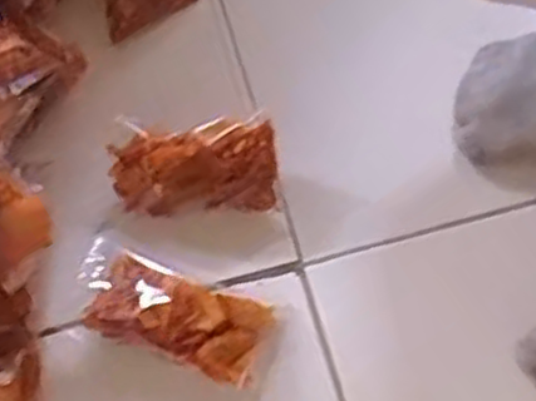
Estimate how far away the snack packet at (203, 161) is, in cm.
54.9
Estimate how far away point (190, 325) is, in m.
0.52
